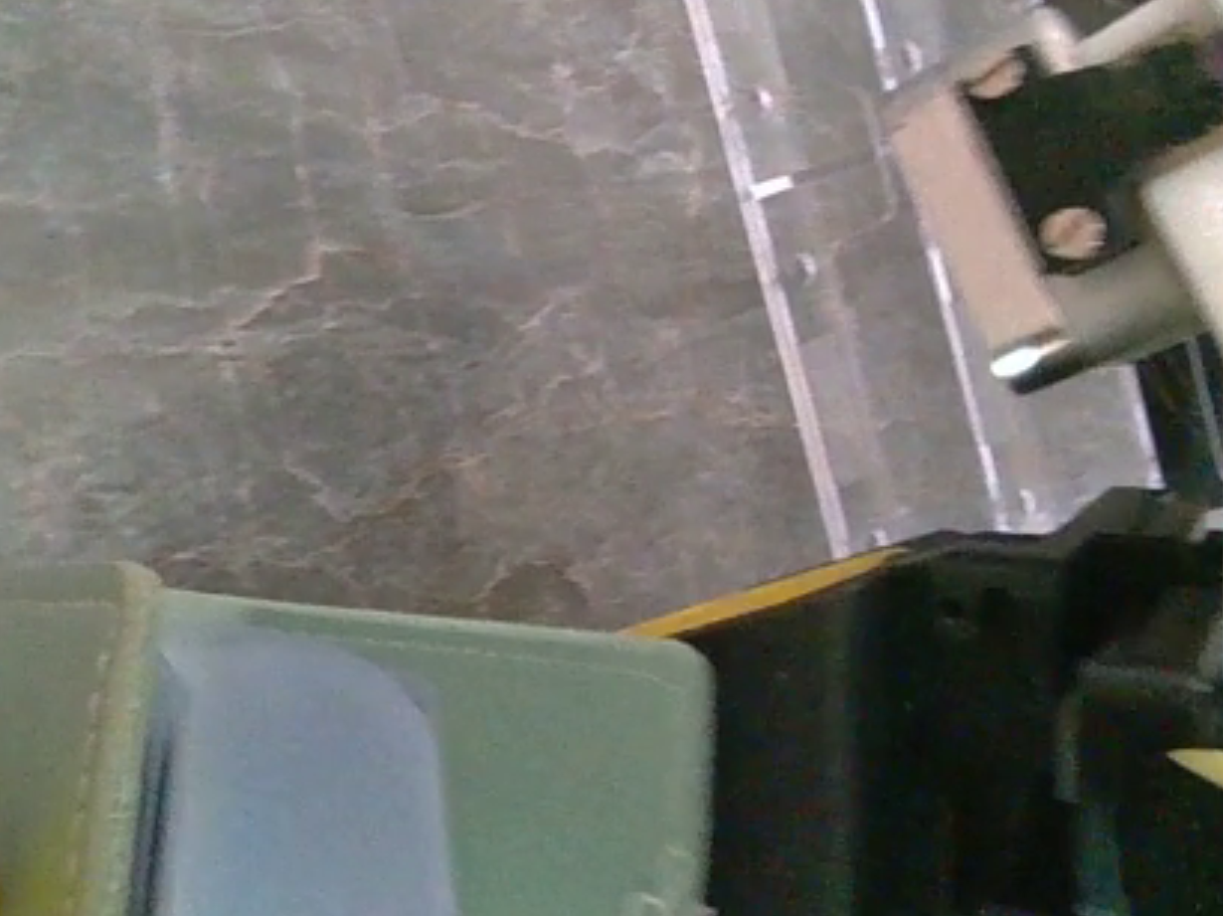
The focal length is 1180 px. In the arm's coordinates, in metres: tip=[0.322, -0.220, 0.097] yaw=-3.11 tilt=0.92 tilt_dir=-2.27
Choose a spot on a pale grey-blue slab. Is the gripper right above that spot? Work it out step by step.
Pale grey-blue slab: pixel (275, 854)
Going straight down, the gripper lands at: (353, 773)
Error right in the image ~ -0.007 m
Error up in the image ~ -0.007 m
Image right, in the arm's axes = (cos(yaw), sin(yaw)) = (cos(-3.11), sin(-3.11)) = (-1.000, -0.032)
Image up, in the arm's axes = (-sin(yaw), cos(yaw)) = (0.032, -1.000)
Move = error right * image right + error up * image up = -0.007 * (-1.000, -0.032) + (-0.007) * (0.032, -1.000) = (0.007, 0.007) m
Target = tip + move = (0.322, -0.220) + (0.007, 0.007) = (0.329, -0.213) m
Length of the move = sqrt(0.007**2 + 0.007**2) = 0.010 m
Lined up (within 0.02 m)? 0.010 < 0.02, so yes
